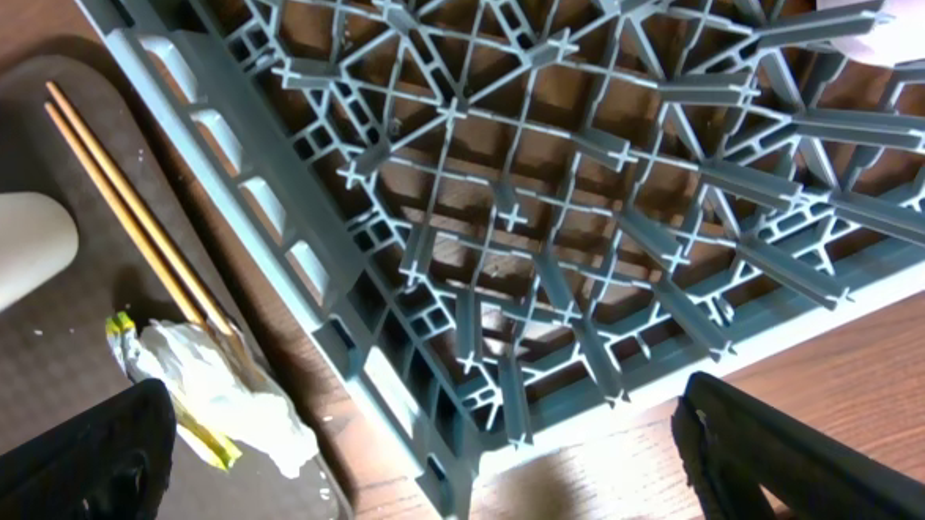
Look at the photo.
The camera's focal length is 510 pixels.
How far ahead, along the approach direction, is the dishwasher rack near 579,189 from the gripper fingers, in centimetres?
around 22.3 centimetres
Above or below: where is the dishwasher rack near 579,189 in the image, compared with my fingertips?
above
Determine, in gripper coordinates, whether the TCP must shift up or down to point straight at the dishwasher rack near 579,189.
down
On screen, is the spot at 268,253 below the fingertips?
no
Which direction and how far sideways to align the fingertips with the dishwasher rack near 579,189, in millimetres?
right: 98 millimetres
